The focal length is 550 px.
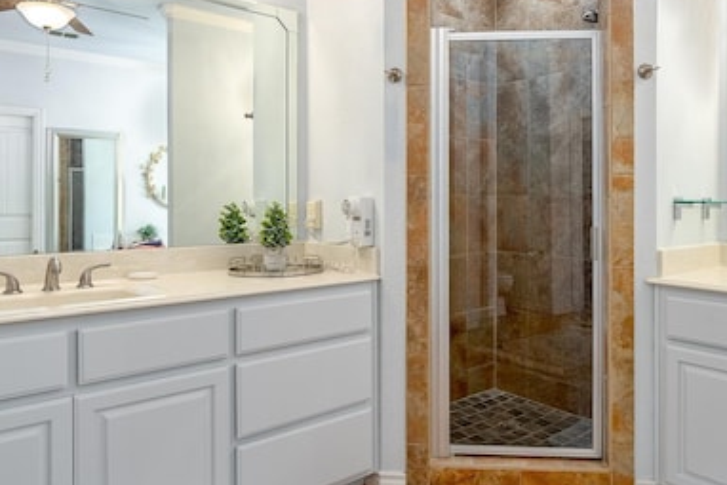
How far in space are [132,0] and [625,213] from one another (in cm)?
213

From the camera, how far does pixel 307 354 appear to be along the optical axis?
2.08m

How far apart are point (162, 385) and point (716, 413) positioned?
1.87 metres

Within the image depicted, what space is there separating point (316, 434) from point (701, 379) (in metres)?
1.41

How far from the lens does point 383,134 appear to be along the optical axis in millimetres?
2209

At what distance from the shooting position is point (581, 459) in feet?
7.49

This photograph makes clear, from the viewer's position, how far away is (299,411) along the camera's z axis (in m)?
2.08

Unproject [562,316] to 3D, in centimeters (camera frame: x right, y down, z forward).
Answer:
(96, 35, 263)

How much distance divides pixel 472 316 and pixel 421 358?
0.52m

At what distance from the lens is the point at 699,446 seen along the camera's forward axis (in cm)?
198

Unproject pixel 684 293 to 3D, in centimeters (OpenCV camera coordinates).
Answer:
(119, 19, 198)

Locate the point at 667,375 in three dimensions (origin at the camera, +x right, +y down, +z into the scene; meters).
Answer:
(1.15, 0.50, 2.06)

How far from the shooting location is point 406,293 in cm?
224

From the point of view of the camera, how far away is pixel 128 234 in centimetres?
228

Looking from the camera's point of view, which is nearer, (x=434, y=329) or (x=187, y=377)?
(x=187, y=377)

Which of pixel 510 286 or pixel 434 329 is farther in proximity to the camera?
pixel 510 286

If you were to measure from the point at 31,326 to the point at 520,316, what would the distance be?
2085mm

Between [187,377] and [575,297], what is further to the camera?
[575,297]

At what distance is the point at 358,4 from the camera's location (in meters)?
2.29

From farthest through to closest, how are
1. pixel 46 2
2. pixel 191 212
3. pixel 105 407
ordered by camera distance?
pixel 191 212 > pixel 46 2 > pixel 105 407

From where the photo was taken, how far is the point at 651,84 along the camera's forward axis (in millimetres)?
2035

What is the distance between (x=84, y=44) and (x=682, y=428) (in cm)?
266

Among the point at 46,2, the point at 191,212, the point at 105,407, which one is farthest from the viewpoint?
the point at 191,212
